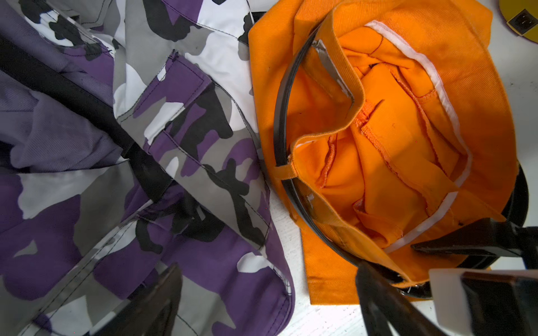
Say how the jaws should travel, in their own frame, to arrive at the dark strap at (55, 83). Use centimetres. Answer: Left 24.4 cm, up 6.8 cm, forward 17.1 cm.
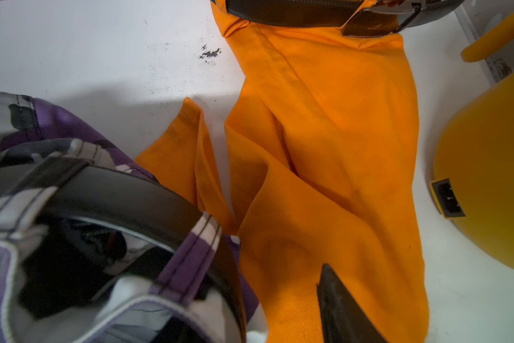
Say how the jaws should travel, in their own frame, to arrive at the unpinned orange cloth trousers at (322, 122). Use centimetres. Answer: Right 4.5 cm, up 3.3 cm, forward 11.2 cm.
